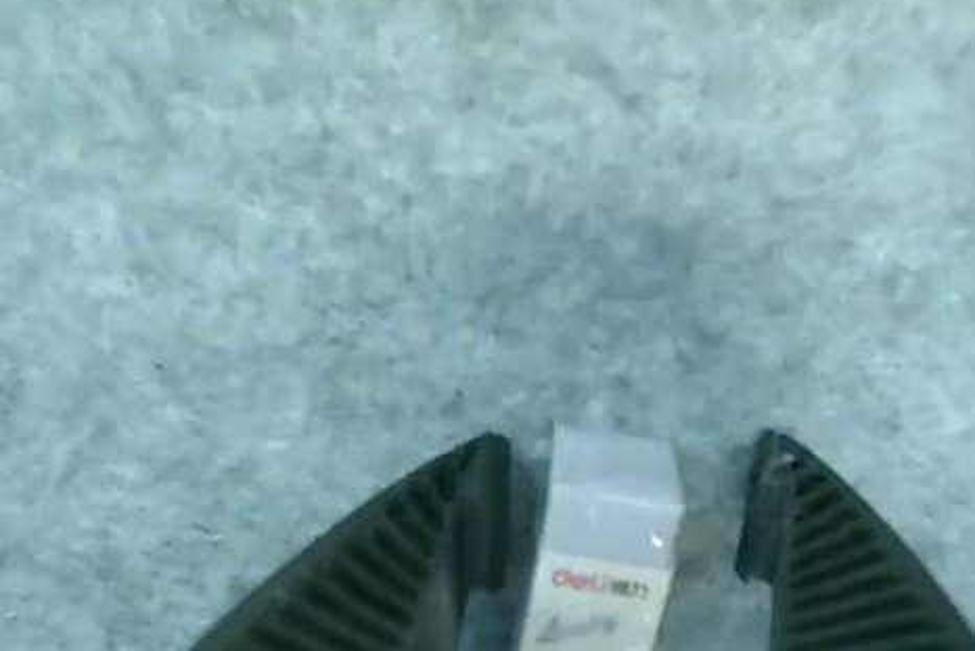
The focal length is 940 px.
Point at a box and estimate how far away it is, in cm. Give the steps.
Position in the image: (595, 624)
Endpoints: (527, 605), (658, 630)
Span in pixels = sqrt((658 - 527)**2 + (630 - 605)**2) = 133 px
Actual span ~ 1.5 cm
Depth = focal length * actual span / span in pixels = 940 * 1.5 / 133 = 10.6 cm
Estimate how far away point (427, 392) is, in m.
0.120
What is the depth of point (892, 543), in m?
0.100
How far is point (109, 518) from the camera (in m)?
0.128
